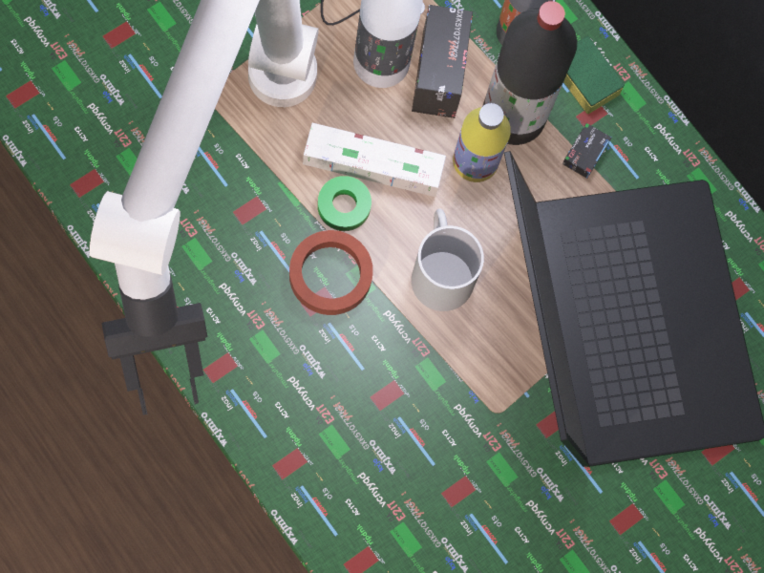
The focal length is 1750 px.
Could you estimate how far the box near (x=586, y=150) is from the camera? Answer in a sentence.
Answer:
From where the picture was taken, the box near (x=586, y=150) is about 2.31 m away.
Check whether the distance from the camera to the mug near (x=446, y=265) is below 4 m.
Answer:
Yes
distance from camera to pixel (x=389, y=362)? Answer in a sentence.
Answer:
Pixel (x=389, y=362) lies at roughly 2.24 m from the camera.
